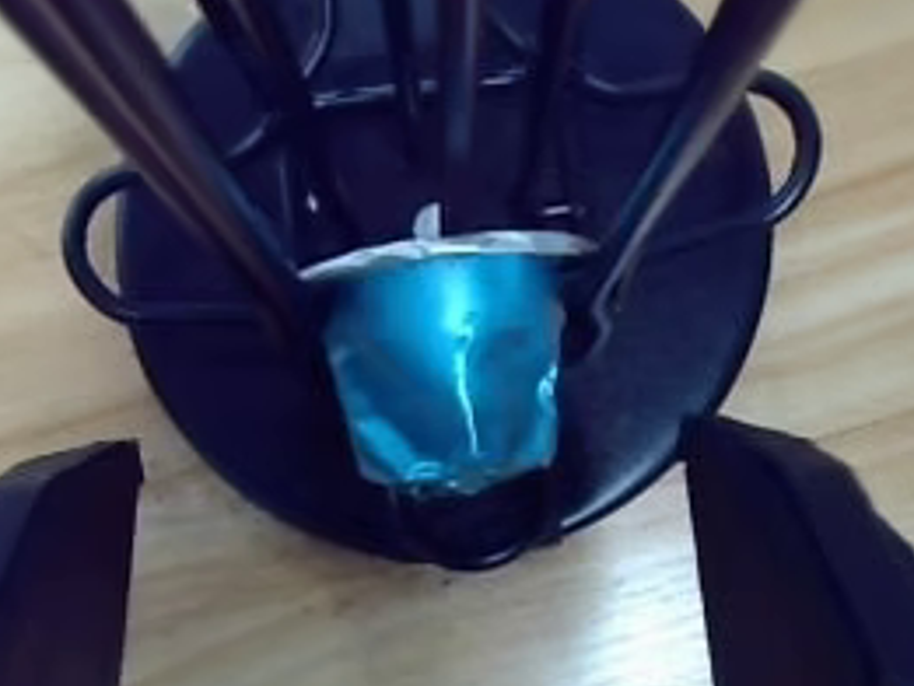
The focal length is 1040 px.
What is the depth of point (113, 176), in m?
0.161
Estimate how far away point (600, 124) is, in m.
0.164
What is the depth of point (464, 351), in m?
0.110
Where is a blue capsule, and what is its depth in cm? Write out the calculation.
Position in the image: (446, 369)
Opposite edges: (409, 494), (448, 235)
Size in the image = √((448 - 409)² + (494 - 235)²) = 262 px
Physical size ≈ 3.0 cm
Depth = focal length · physical size / size in the image = 1040 · 3.0 / 262 = 11.9 cm
